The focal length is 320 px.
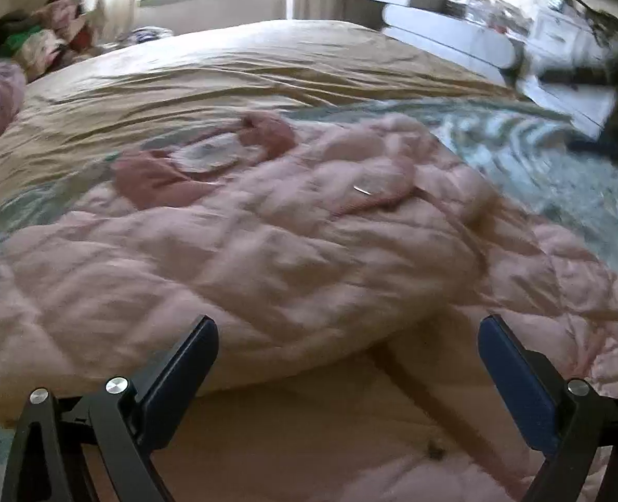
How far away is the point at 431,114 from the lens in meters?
0.51

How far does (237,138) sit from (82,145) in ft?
1.10

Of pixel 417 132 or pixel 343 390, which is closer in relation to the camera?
pixel 343 390

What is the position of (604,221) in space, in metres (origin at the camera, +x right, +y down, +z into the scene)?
(0.434, -0.038, 0.323)

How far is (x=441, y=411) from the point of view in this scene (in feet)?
0.55

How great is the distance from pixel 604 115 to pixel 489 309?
4.340 feet

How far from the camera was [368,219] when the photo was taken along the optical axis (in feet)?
0.63

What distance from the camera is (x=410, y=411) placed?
0.559ft

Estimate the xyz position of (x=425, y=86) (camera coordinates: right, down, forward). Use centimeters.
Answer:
(25.8, -37.3, 62.3)

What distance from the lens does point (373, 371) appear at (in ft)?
0.63

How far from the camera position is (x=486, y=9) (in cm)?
130.5

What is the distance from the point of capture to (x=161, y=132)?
1.526 feet

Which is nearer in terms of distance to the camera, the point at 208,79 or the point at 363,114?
the point at 363,114

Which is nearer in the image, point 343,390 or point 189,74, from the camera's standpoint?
point 343,390

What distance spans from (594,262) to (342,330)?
0.937 ft

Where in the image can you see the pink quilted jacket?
(264,254)

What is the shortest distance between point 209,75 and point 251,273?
2.219ft

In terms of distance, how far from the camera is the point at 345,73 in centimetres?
64.5
